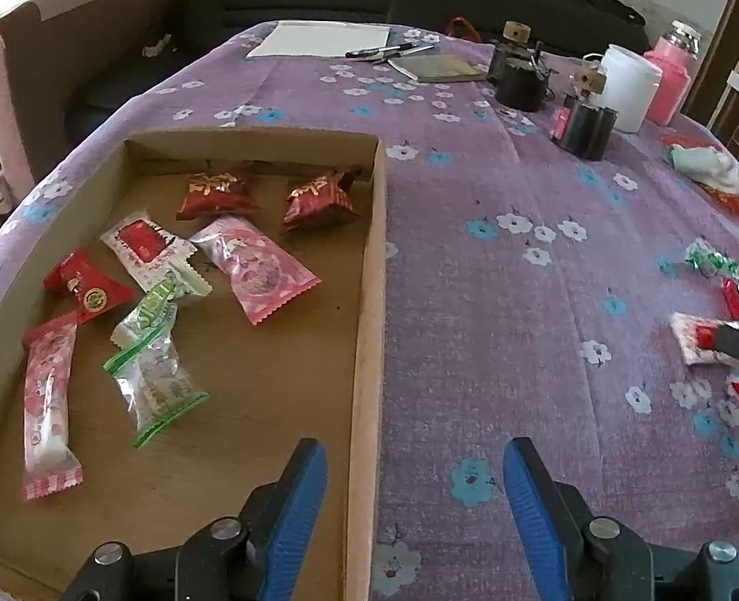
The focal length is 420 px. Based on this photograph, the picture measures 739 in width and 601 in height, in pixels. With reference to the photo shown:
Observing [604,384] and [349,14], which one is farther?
[349,14]

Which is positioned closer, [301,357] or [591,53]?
[301,357]

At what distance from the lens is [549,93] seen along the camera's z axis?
0.466 m

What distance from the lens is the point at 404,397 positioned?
0.194 metres

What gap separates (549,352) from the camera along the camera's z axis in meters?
0.217

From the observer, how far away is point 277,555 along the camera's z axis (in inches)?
2.76

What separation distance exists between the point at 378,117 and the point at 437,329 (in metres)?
0.249

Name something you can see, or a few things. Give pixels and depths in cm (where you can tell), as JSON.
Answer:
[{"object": "pink bottle", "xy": [673, 77], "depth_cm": 44.5}, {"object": "cardboard tray", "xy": [367, 328]}, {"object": "white tub", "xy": [629, 87], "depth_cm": 41.3}]

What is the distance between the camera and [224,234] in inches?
8.85

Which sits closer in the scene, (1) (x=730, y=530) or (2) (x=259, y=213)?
(1) (x=730, y=530)

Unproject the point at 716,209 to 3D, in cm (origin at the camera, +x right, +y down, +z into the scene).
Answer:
(39.3, -11.9, 35.3)

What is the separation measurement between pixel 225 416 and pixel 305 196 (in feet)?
0.452

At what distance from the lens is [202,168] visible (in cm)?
29.4

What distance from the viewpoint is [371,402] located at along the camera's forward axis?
15.6 cm

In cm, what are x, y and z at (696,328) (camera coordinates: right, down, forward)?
(22.9, 1.5, 22.9)

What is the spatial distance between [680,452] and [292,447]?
0.208 m

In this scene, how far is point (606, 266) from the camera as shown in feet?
0.889

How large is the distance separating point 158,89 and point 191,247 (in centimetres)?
32.3
